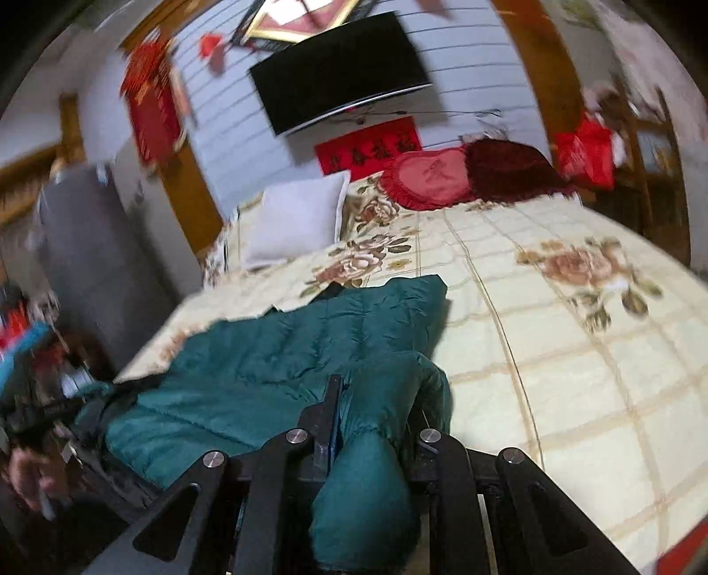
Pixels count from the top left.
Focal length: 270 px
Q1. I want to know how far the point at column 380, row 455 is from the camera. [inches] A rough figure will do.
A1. 3

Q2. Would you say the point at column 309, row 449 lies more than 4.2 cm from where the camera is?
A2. Yes.

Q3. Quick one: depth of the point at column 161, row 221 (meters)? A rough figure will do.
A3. 1.43

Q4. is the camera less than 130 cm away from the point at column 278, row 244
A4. Yes.

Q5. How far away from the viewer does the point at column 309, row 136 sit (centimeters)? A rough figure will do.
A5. 110

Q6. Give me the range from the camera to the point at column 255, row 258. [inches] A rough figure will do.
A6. 39

